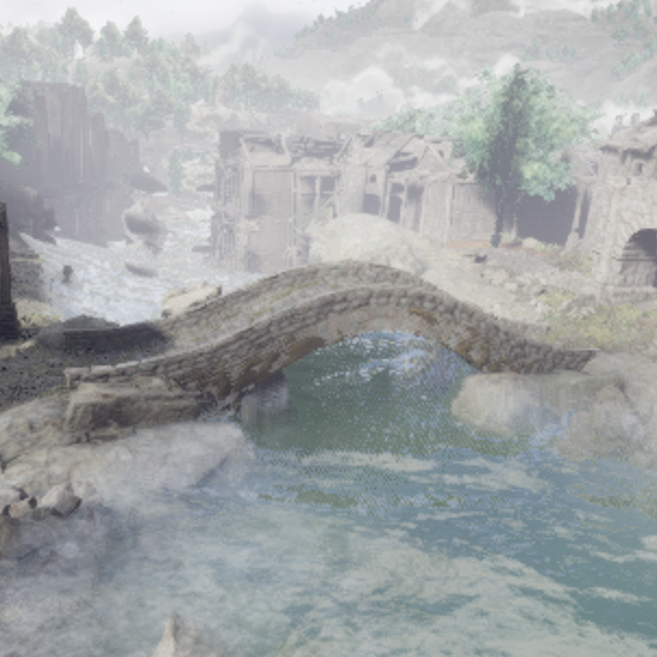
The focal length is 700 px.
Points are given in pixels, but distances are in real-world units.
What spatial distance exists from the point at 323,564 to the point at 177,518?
12.6 feet

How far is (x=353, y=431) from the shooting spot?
971 inches

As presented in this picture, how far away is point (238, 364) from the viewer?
2330cm

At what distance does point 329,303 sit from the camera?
77.6 ft

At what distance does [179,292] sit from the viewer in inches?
1377

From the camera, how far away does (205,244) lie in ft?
214

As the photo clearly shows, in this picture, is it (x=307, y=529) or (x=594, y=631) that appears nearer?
(x=594, y=631)

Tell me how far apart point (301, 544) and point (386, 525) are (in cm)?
251

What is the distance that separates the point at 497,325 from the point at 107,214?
63.2 metres

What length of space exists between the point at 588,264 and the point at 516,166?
11208 mm

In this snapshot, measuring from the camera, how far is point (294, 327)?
23535 mm

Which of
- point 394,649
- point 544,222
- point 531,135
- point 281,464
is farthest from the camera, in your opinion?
point 544,222

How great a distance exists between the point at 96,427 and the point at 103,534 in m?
4.39

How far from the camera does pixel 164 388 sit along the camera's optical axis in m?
22.3

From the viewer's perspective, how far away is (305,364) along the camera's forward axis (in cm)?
3135

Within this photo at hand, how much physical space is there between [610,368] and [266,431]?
13.9m

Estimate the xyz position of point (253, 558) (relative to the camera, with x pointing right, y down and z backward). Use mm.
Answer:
(-1673, 5499, -17360)

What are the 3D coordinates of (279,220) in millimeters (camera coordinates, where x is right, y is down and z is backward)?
(-4923, -12030, -78148)

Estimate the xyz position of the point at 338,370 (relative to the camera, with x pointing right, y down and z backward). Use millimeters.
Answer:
(612, 1803, -30471)

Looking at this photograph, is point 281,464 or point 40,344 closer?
point 281,464

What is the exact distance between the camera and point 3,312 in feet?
86.3

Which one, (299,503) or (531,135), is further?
(531,135)

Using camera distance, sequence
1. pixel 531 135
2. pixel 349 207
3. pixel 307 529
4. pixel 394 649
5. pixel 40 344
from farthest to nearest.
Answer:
pixel 349 207 → pixel 531 135 → pixel 40 344 → pixel 307 529 → pixel 394 649
